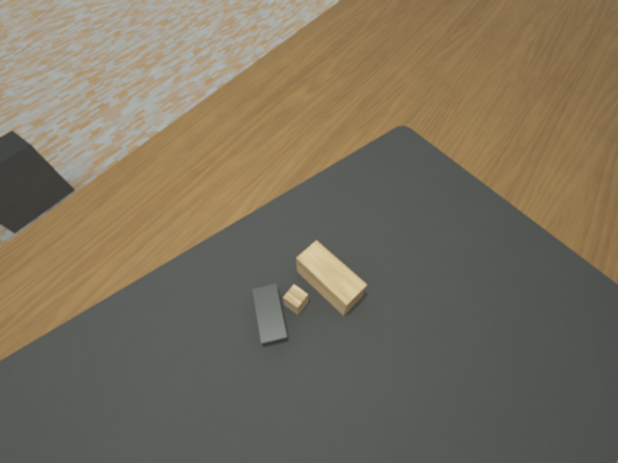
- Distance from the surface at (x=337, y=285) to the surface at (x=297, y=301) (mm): 44
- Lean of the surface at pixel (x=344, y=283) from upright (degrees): 90
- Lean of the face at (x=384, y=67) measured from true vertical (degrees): 90
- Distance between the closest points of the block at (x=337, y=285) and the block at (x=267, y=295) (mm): 31
